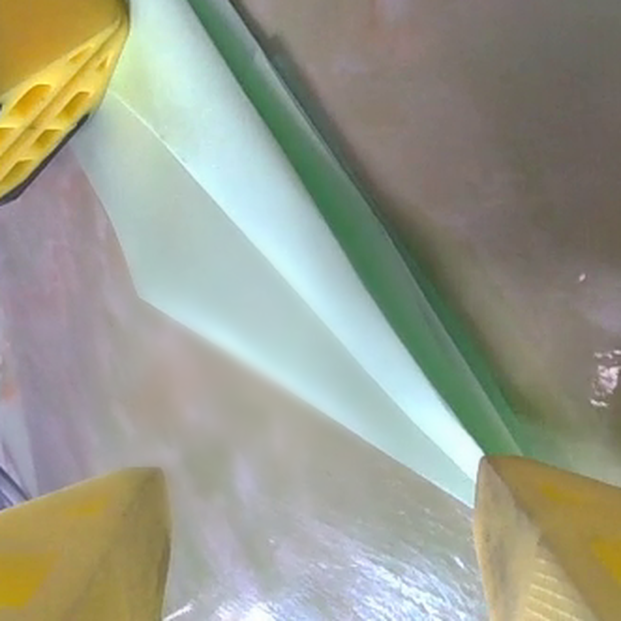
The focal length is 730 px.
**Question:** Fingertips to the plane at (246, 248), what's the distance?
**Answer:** 2.8 inches

